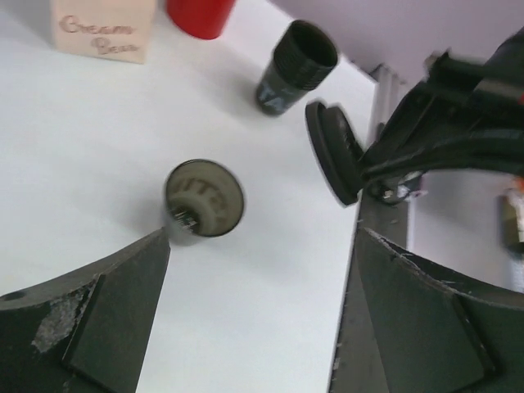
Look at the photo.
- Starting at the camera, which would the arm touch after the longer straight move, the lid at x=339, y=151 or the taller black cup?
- The taller black cup.
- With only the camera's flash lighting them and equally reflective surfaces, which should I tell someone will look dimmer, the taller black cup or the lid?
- The taller black cup.
